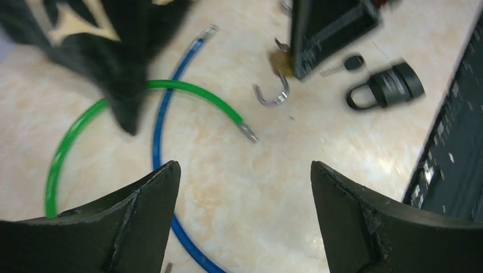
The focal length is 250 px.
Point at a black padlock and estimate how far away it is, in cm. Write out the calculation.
Pixel: (395, 85)
Endpoints: (376, 73), (390, 106)
Apparent size = sqrt((390 - 376)**2 + (106 - 73)**2) = 36 px
Physical size ~ 4.5 cm
Distance from the camera = focal length * physical size / apparent size = 250 * 4.5 / 36 = 31.2 cm
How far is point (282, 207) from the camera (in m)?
0.31
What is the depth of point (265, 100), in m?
0.36
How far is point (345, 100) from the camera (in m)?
0.34
